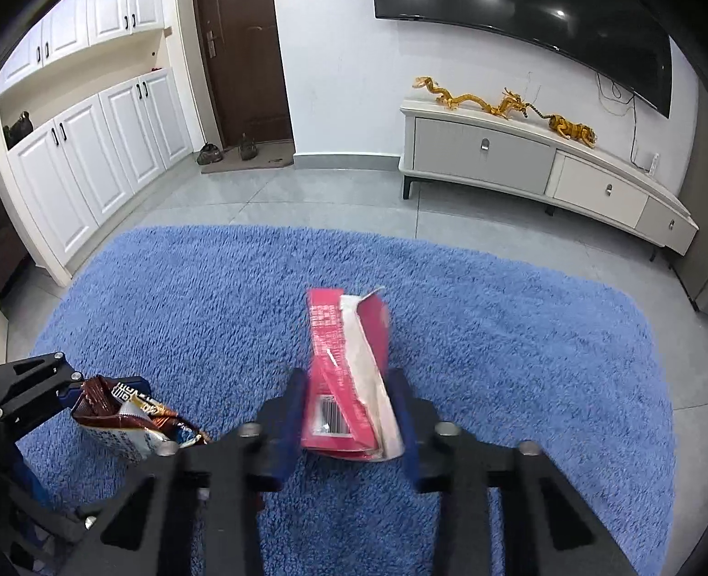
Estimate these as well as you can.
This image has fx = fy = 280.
Distance of the low white cabinet near (534, 170) from camera < 60 cm?
Answer: No
What's the distance to the flattened pink carton near (347, 367) from the camera position in cm? Leave out the unit.
Answer: 10.1
How far is the low white cabinet near (534, 170) away from the point at (502, 424) in cm? Leave out the unit.
Answer: 118.7
How far away from the viewer does the shaggy blue rug near (511, 330) sit in cm? Leave out the unit.
Answer: 14.0
